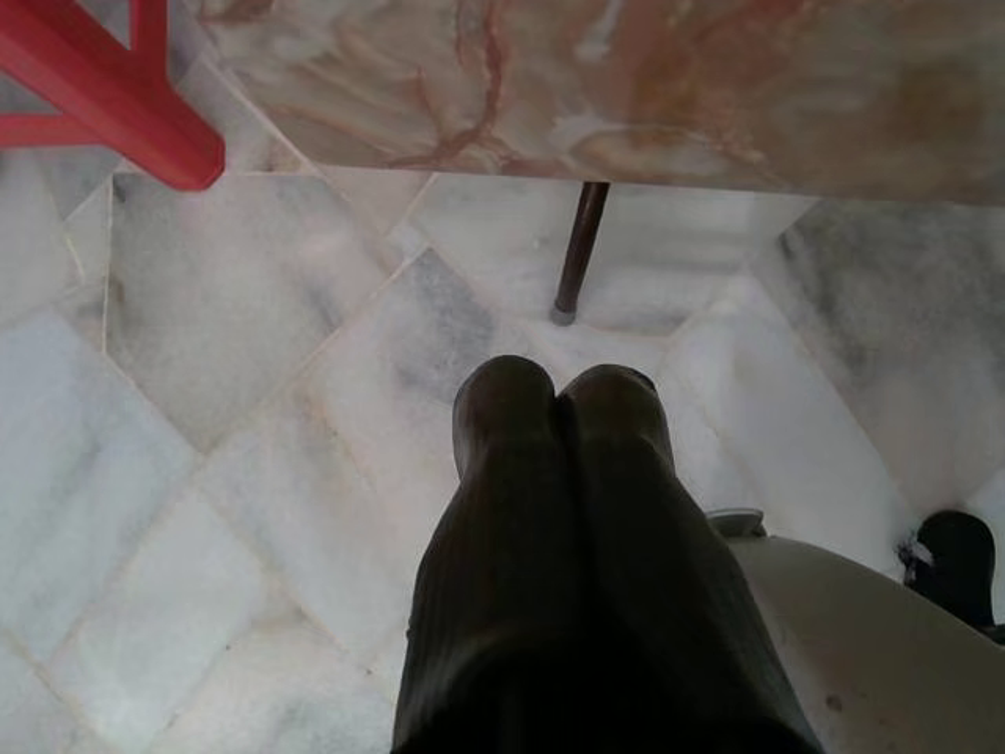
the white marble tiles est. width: 29.7 cm
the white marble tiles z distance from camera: 68.8 cm
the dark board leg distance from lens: 54.1 cm
